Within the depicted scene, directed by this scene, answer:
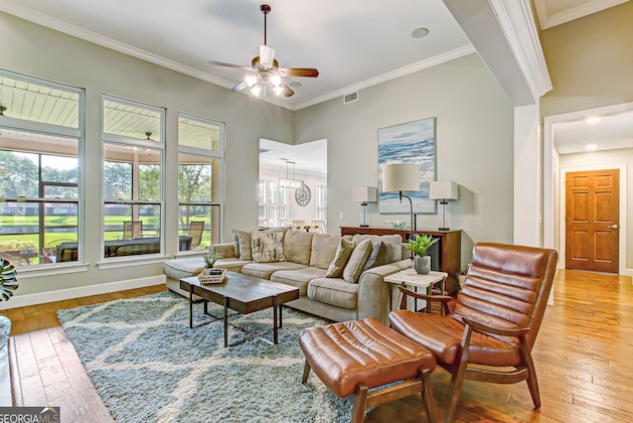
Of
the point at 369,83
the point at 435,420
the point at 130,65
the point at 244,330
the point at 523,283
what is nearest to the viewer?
the point at 435,420

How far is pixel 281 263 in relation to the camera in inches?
165

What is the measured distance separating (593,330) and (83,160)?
6.32 metres

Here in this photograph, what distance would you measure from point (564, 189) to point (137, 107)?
325 inches

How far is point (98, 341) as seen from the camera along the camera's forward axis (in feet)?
8.84

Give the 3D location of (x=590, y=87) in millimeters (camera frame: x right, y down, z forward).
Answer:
(3164, -1435, 3528)

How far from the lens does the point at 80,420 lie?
1709 mm

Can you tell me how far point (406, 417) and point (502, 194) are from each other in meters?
3.42

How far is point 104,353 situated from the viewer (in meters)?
2.49

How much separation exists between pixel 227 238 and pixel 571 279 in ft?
20.3

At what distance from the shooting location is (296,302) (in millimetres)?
3428

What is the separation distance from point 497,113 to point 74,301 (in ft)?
20.0

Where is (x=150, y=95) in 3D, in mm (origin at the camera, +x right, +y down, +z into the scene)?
(-2569, -1798, 4761)

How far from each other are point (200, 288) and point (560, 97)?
4.65 meters

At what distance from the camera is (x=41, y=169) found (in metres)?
3.96

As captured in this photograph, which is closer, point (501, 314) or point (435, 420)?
point (435, 420)

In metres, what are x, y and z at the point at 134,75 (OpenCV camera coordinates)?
(-2.72, -2.04, 4.60)

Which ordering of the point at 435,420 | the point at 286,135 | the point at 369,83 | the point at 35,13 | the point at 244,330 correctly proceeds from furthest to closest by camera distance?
the point at 286,135, the point at 369,83, the point at 35,13, the point at 244,330, the point at 435,420

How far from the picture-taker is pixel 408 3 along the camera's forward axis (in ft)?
11.3

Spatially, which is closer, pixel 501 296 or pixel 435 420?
pixel 435 420

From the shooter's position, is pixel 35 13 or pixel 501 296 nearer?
pixel 501 296

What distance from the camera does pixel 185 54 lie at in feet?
15.3

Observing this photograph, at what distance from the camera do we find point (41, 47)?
3.86 m
